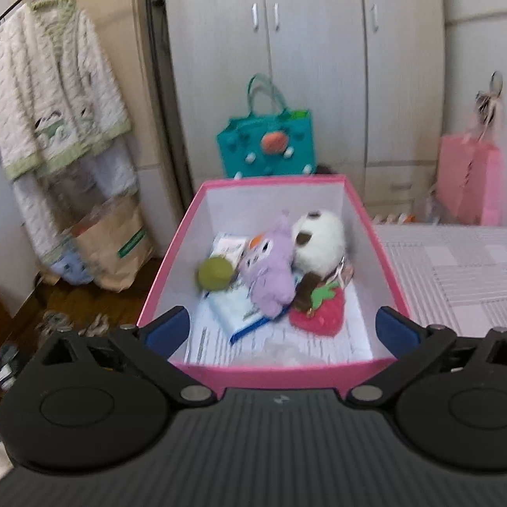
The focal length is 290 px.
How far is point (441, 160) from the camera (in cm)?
91.4
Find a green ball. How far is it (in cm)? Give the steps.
Pixel: (216, 273)
Endpoints: (197, 273), (234, 273)
Size in pixels = 234 - 197 = 37 px
Physical size: about 4.3 cm
Depth = focal length * physical size / size in pixels = 290 * 4.3 / 37 = 33.7 cm
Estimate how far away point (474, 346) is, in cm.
7.8
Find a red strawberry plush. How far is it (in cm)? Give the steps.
Pixel: (326, 317)
Endpoints: (303, 330), (344, 296)
Size in pixels = sqrt((344 - 303)^2 + (330 - 296)^2) = 53 px
Physical size: about 5.6 cm
Depth = focal length * physical size / size in pixels = 290 * 5.6 / 53 = 30.6 cm
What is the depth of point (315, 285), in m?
0.320
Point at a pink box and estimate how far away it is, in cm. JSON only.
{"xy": [233, 206], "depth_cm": 41.2}
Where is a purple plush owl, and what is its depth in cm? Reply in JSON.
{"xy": [266, 263], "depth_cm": 30.8}
